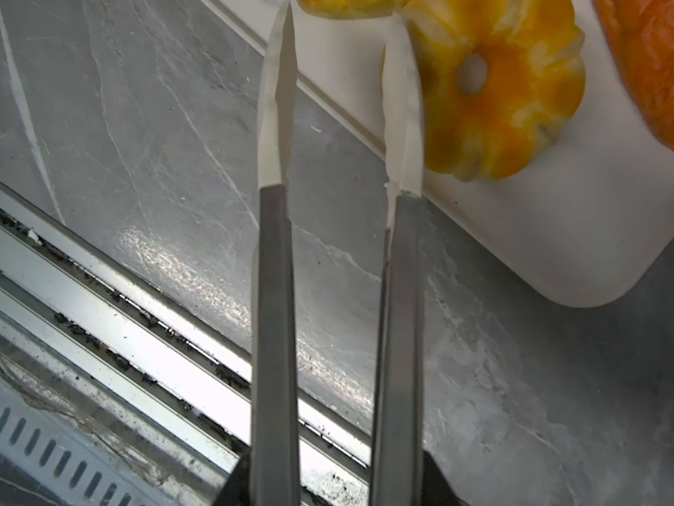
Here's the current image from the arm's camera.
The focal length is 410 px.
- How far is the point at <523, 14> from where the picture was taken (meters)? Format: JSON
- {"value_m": 0.173}
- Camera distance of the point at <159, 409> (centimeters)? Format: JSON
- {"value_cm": 24.6}
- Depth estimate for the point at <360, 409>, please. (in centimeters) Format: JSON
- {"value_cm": 24.1}
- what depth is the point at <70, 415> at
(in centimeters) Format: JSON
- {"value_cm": 24.3}
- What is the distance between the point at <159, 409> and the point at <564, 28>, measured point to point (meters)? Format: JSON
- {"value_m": 0.281}
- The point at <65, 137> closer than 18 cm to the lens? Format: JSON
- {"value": false}
